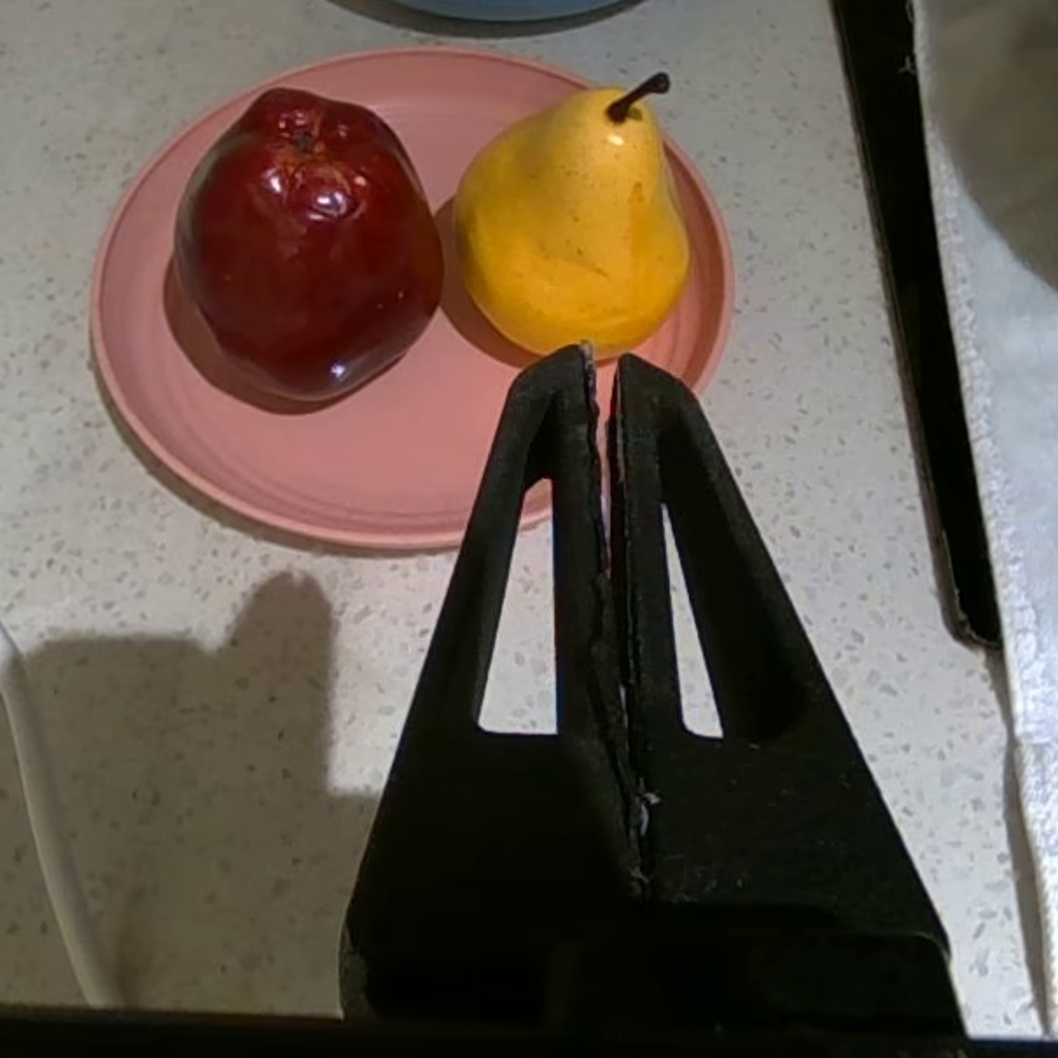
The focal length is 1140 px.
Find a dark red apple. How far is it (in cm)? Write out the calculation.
Pixel: (306, 256)
Endpoints: (234, 125), (386, 366)
Size in pixels = √((386 − 234)² + (366 − 125)²) = 285 px
Physical size ≈ 7.4 cm
Depth = focal length × physical size ÷ size in pixels = 1140 × 7.4 ÷ 285 = 29.6 cm
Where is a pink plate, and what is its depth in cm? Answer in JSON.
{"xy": [354, 474], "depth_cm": 32.0}
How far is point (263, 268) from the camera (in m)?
0.281
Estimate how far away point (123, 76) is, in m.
0.414
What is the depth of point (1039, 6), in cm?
42.4
